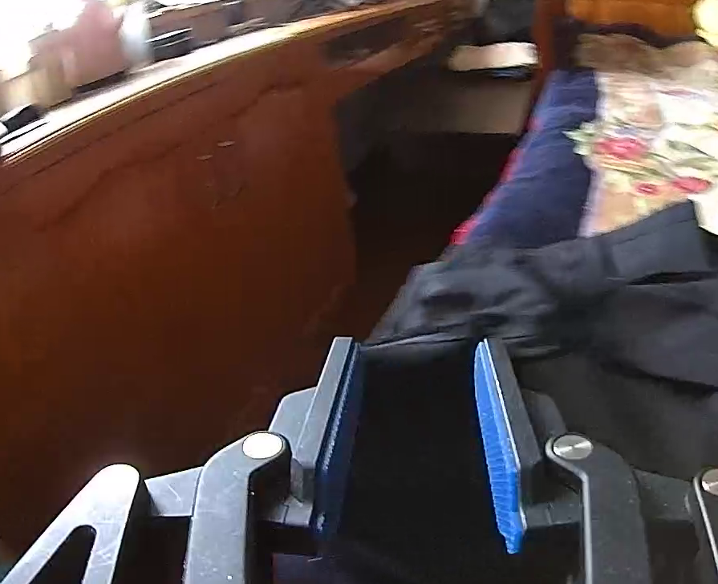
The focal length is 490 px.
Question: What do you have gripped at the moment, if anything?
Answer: Nothing is gripped.

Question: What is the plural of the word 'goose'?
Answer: Geese

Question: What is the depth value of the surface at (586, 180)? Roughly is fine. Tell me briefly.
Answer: 65 centimeters.

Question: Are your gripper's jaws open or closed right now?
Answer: The gripper is open, with a clear gap between its jaws.

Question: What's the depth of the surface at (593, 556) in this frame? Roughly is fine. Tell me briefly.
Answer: Estimated at 5 centimeters.

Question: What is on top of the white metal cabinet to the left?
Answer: It's reddish-brown wood, not white metal; various small items sit on top.

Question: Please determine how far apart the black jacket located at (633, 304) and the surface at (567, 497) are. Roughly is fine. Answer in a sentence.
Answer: It comes to 21 centimeters.

